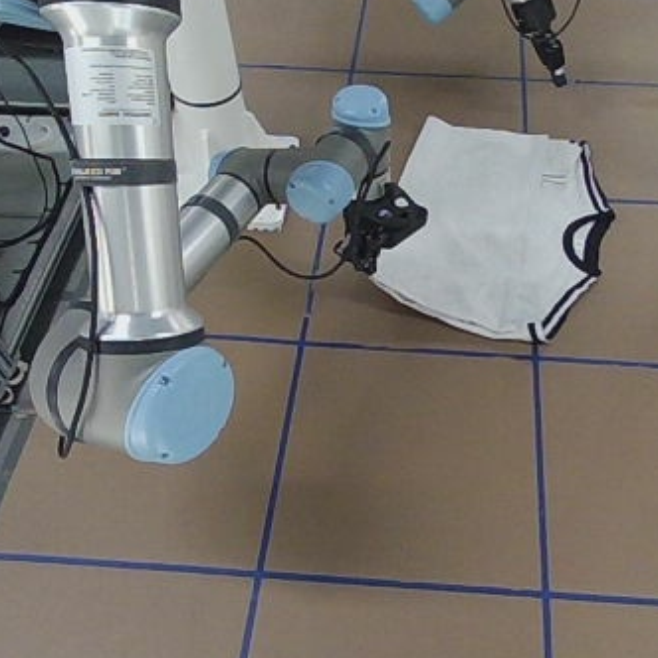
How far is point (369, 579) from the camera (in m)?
1.019
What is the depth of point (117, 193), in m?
0.638
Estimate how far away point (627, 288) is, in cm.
133.1
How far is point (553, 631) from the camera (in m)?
0.980
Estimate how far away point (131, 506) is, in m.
1.082
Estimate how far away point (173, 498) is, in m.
1.089
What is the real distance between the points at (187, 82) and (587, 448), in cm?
89.6
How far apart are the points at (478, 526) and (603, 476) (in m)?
0.212
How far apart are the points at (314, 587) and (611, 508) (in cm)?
44.8
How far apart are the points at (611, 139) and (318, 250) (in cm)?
69.3
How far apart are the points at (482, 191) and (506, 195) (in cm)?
4.9
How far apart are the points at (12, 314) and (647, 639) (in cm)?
200.3
